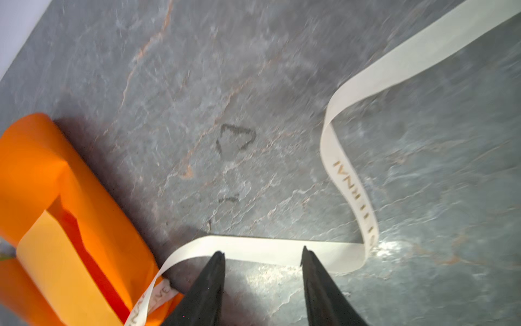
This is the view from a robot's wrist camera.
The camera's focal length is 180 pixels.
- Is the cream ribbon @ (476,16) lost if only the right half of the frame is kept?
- No
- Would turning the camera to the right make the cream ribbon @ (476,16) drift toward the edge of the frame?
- No
